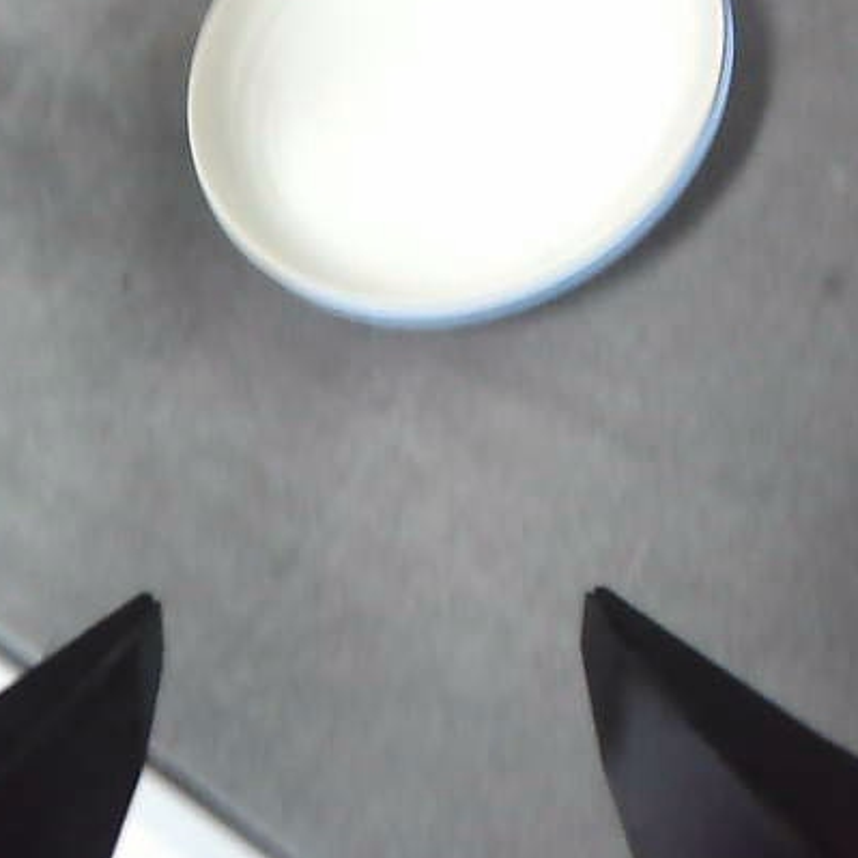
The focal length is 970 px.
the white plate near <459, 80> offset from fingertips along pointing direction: 300 mm
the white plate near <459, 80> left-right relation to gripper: right
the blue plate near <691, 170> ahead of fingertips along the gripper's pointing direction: 223 mm
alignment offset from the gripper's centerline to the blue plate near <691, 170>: right by 107 mm; up by 23 mm
